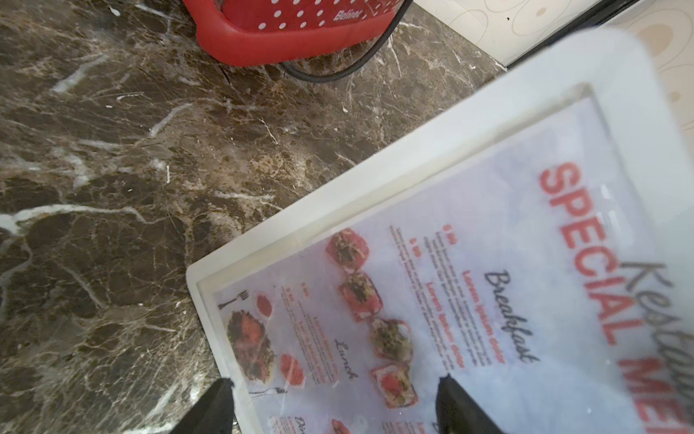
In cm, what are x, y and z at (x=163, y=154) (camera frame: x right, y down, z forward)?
(-13.0, -4.1, 20.1)

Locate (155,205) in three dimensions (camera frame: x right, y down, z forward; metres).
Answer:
(-0.129, -0.007, 0.189)

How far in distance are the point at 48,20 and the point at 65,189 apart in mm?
108

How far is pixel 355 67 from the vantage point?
1.003 feet

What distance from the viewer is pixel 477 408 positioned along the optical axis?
7.8cm

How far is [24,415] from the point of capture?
0.129 m

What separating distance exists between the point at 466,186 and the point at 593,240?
34 mm

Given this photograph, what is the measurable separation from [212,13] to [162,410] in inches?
9.87

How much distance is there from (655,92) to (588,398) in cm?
7.7

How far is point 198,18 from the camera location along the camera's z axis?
216 mm

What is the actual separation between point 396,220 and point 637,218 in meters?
0.062

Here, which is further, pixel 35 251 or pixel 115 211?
pixel 115 211

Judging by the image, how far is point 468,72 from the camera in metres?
0.562

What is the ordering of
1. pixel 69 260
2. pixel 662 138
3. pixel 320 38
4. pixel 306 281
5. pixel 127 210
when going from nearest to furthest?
pixel 662 138, pixel 306 281, pixel 69 260, pixel 127 210, pixel 320 38

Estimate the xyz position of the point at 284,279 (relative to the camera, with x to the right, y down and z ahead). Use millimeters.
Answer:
(-31, 29, 142)

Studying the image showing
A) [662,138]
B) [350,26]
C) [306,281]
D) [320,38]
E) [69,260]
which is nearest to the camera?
[662,138]

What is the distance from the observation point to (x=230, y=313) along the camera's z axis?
167mm

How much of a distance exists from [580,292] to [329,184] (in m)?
0.088

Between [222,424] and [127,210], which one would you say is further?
[127,210]

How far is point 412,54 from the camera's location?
45.5 cm

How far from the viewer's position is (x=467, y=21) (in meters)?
0.620

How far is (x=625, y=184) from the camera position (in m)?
0.076

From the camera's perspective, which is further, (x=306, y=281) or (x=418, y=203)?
(x=306, y=281)
